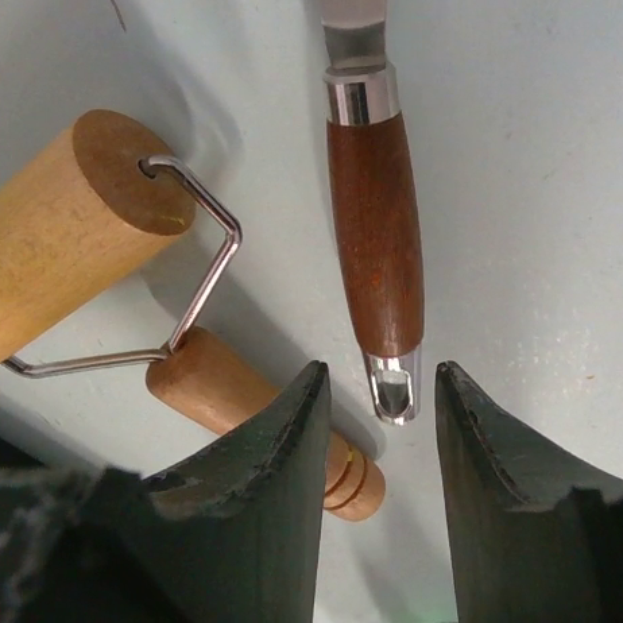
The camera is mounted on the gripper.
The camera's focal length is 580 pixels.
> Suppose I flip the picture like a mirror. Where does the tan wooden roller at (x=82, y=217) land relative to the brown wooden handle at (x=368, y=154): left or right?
Right
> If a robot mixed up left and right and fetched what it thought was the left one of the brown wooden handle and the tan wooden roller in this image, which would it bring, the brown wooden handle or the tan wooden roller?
The brown wooden handle
